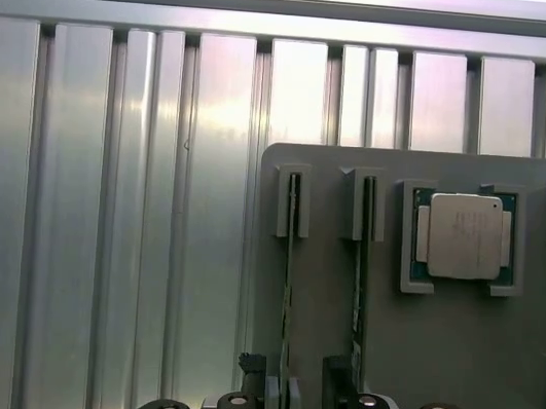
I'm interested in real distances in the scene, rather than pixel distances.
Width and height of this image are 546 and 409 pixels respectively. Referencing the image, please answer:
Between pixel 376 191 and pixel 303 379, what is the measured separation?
10.5 cm

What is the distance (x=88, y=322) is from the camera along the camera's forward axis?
0.216 metres

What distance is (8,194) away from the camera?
21.8 cm

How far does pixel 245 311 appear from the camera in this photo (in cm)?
21.8

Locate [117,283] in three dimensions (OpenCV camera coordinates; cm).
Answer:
(-8.4, 4.3, 21.8)

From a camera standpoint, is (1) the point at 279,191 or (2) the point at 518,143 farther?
(2) the point at 518,143

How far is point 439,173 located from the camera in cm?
21.9

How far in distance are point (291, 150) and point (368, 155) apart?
42mm

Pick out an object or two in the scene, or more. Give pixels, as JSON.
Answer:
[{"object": "ram", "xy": [291, 295]}]

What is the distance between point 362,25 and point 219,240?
0.145m

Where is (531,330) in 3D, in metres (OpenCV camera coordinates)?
(0.141, 0.069, 0.216)

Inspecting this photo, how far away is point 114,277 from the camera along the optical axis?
0.218 meters

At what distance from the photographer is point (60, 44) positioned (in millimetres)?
223

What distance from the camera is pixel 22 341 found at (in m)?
0.214

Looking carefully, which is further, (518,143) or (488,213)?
(518,143)

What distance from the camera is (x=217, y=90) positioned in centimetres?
22.5

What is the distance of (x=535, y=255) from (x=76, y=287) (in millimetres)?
250
